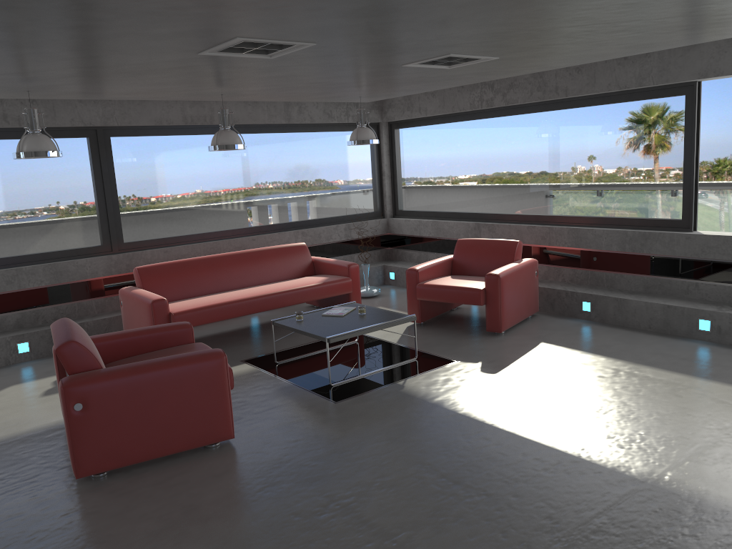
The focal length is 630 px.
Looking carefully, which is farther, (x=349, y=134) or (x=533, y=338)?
(x=349, y=134)

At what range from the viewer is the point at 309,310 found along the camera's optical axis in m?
8.31

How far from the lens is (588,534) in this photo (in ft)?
10.3

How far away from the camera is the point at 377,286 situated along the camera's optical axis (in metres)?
9.64

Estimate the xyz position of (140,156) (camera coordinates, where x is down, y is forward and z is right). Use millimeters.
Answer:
(-1436, 7744, -2755)

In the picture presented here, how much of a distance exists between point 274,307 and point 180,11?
425cm

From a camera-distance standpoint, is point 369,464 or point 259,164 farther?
point 259,164

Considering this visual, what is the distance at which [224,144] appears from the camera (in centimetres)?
644

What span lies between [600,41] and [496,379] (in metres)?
2.76

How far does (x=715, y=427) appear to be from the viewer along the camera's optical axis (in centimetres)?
422

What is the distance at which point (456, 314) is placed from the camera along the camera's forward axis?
25.1 feet

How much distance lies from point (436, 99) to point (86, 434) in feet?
21.6

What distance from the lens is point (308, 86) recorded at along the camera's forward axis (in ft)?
20.7

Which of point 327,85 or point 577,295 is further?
point 577,295

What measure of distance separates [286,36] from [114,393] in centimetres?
244

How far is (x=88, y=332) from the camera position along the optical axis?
7130 millimetres

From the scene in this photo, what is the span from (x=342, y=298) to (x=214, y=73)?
3481 mm

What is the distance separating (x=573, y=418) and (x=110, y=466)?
3132 mm

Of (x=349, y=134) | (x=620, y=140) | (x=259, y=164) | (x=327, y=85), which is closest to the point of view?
(x=327, y=85)

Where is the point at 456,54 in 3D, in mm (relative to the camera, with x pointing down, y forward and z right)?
(-1682, 4850, 692)

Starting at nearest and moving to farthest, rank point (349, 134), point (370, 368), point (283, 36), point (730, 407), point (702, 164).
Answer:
point (283, 36)
point (730, 407)
point (370, 368)
point (349, 134)
point (702, 164)

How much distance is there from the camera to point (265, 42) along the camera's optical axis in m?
3.96

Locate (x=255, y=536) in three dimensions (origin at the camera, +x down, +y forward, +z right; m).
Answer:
(1.36, 3.29, -0.57)
